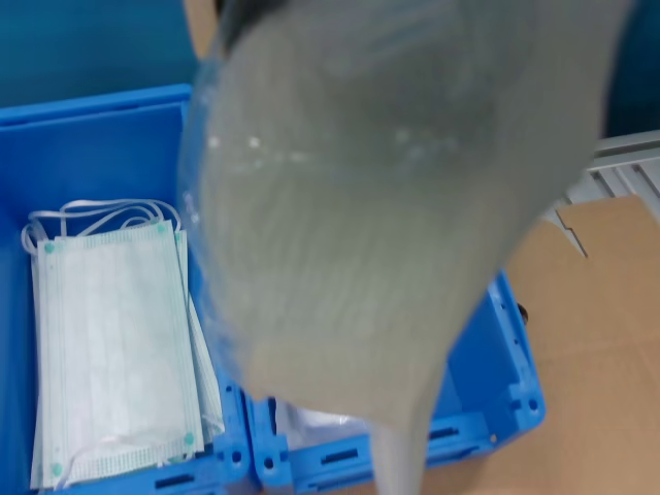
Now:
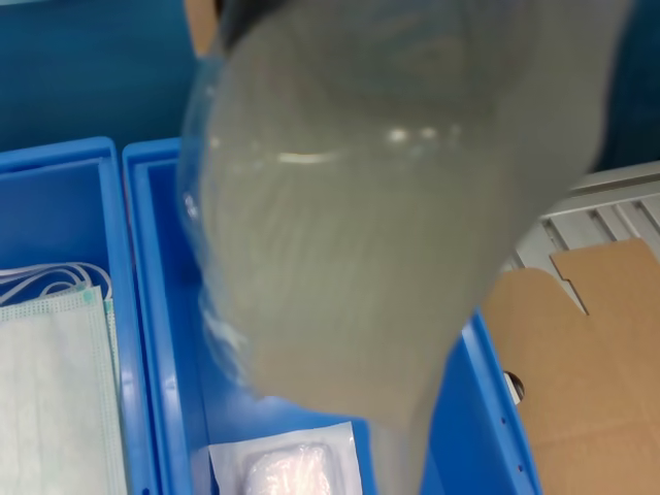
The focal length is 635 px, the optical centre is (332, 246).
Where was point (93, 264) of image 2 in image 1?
[165, 202]
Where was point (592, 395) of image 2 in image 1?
[588, 322]
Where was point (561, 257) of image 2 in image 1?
[565, 210]
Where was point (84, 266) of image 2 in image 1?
[157, 203]
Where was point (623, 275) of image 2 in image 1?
[620, 226]
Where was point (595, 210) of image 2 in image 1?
[597, 172]
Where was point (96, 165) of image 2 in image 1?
[178, 108]
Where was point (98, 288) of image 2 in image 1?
[169, 222]
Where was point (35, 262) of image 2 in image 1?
[120, 196]
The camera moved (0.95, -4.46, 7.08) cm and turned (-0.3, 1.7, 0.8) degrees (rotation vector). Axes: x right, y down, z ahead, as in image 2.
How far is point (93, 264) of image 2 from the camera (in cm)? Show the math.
Same point in image 1: (165, 202)
Lens distortion: small
With the camera's turn undone = (165, 202) rotated by (0.3, -1.7, -0.8) degrees = (144, 201)
Shift in y = 201 - 264 = -63 px
Pixels from centre = 201 - 246 = -45 px
Depth = (focal length * move down - pixels from centre * move ahead) / shift = (635 * (-4.46) - (-45) * 7.08) / (-63) = (-2832.1 - (-318.6)) / (-63) = -2513.5 / (-63) = 39.9 cm
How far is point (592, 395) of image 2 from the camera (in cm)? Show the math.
Same point in image 1: (588, 322)
Lens distortion: small
With the camera's turn undone = (588, 322) rotated by (0.3, -1.7, -0.8) degrees = (567, 314)
Shift in y = 314 - 395 = -81 px
Pixels from centre = 314 - 246 = 68 px
Depth = (focal length * move down - pixels from centre * move ahead) / shift = (635 * (-4.46) - 68 * 7.08) / (-81) = (-2832.1 - 481.44) / (-81) = -3313.54 / (-81) = 40.9 cm
